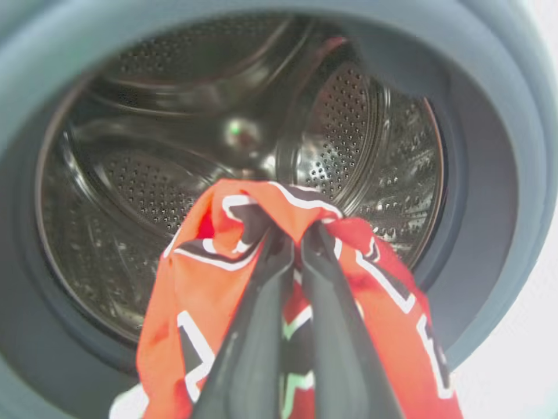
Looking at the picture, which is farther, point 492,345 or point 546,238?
point 492,345

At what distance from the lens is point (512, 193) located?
0.572 feet

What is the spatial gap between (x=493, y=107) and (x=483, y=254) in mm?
134

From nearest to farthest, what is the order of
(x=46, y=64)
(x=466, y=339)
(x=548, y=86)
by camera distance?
(x=46, y=64) → (x=548, y=86) → (x=466, y=339)

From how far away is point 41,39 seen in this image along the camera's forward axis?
0.087m

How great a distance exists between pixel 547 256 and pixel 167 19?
25.2 centimetres

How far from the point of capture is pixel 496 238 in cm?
20.4

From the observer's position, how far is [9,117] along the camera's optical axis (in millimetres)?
98

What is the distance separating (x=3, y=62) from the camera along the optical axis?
89 mm

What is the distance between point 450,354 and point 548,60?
225 millimetres

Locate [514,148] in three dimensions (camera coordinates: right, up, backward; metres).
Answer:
(0.132, 0.034, -0.148)

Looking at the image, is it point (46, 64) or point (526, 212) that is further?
point (526, 212)

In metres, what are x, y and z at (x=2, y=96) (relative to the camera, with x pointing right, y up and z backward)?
(-0.089, 0.036, -0.094)

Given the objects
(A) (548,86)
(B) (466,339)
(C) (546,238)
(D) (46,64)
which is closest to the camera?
(D) (46,64)

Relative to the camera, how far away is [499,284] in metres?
0.205

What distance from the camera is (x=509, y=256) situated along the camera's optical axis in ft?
0.634

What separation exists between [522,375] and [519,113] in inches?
9.93

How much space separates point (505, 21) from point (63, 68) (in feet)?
0.512

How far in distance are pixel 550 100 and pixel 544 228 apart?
87 mm

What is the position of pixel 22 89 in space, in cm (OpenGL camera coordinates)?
(-8.1, 3.8, -9.3)

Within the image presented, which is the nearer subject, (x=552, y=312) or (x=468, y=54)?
(x=468, y=54)

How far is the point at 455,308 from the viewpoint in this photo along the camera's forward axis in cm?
23.7

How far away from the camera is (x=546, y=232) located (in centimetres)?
16.5
